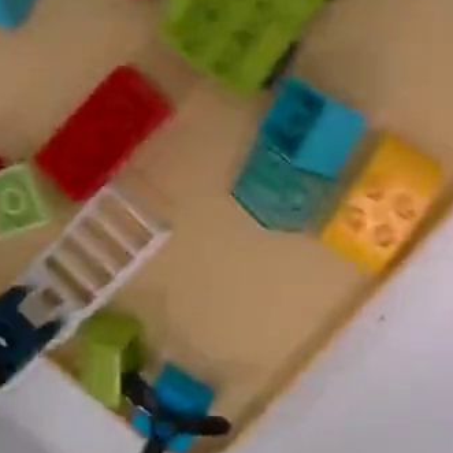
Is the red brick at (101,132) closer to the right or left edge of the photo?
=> Left
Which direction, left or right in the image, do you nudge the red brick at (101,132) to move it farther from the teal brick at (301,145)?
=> Left
